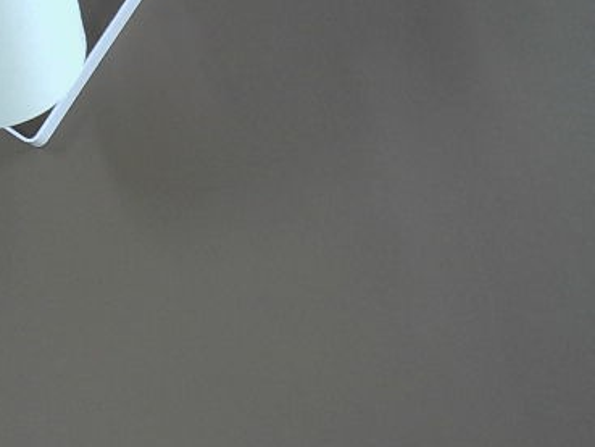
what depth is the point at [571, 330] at The depth is 354 mm.
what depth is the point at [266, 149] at The depth is 350 mm.
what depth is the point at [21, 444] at The depth is 335 mm.
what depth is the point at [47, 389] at The depth is 338 mm.
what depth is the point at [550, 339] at The depth is 353 mm.
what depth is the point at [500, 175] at The depth is 356 mm.
